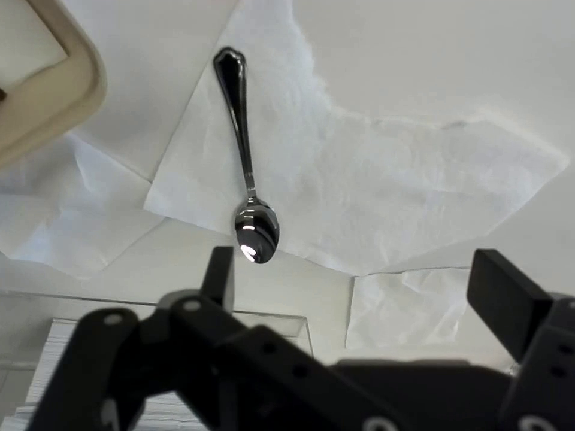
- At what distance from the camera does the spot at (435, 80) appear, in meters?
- It's 0.291 m away.
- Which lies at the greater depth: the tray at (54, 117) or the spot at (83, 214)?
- Looks like the spot at (83, 214).
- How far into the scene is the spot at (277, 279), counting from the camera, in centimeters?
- It's roughly 39.7 cm from the lens.
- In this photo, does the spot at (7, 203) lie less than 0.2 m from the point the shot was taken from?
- nope
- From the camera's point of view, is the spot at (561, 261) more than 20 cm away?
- yep
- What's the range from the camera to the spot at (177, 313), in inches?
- 4.3 in or so.
